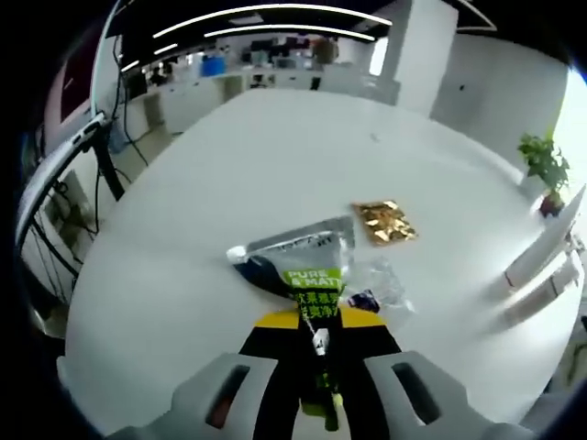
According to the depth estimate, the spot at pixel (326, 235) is 16.1 centimetres from the camera.
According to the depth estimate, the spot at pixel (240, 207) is 20.1 centimetres from the camera.
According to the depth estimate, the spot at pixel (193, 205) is 19.6 centimetres from the camera.
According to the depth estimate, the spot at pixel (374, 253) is 18.1 centimetres from the camera.
